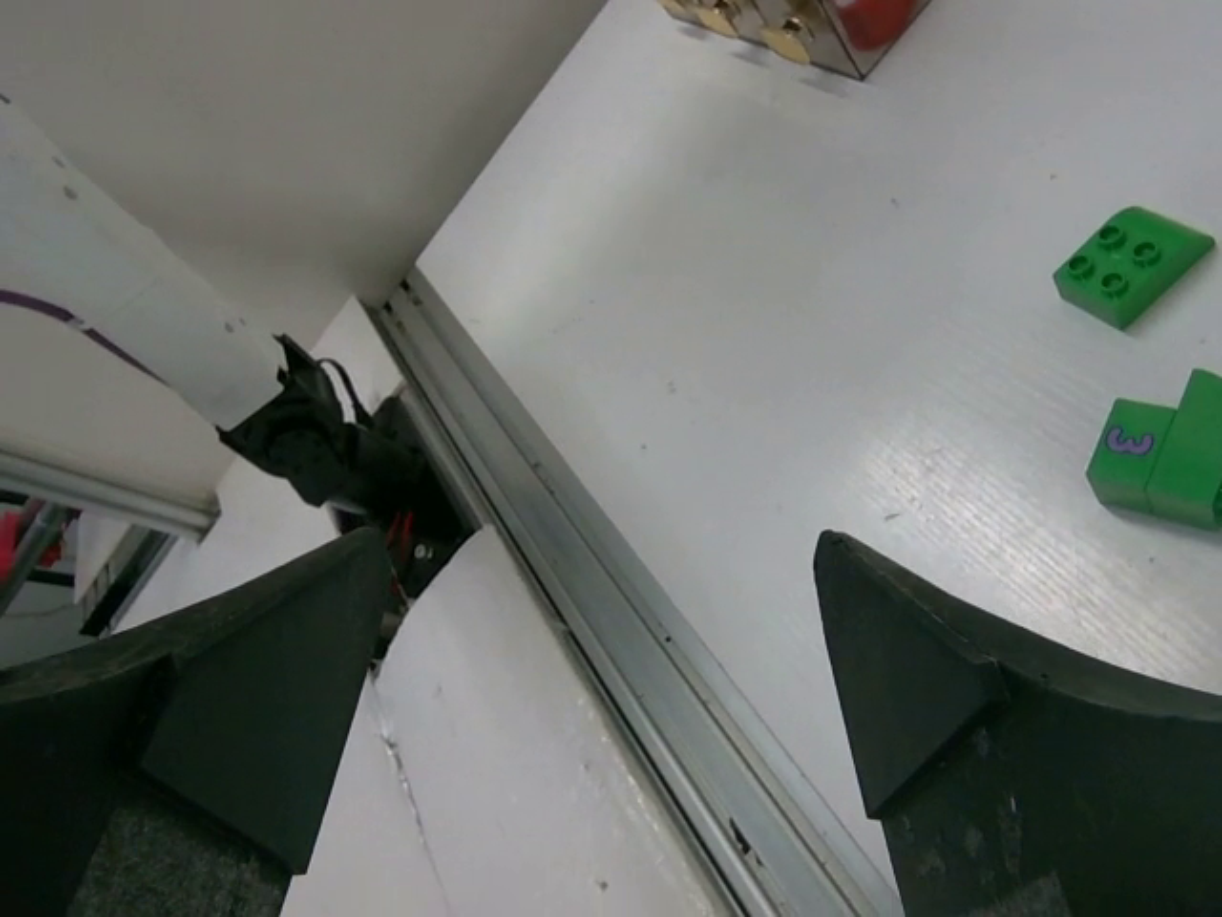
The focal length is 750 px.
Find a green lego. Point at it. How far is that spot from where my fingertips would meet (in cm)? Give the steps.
Where the fingertips would meet: pixel (598, 549), depth: about 14.9 cm
Green lego: pixel (1135, 258), depth: about 29.2 cm
Forward = object depth - fingertip depth = 29.2 - 14.9 = 14.3 cm
Right of the fingertips: about 20.6 cm
Down from the fingertips: about -9.6 cm
Straight-line distance = sqrt(forward^2 + right^2 + down^2) = sqrt(14.3^2 + 20.6^2 + (-9.6)^2) = 26.9 cm
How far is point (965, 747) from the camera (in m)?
0.083
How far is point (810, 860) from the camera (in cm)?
31.2
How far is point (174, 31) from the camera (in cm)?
59.6
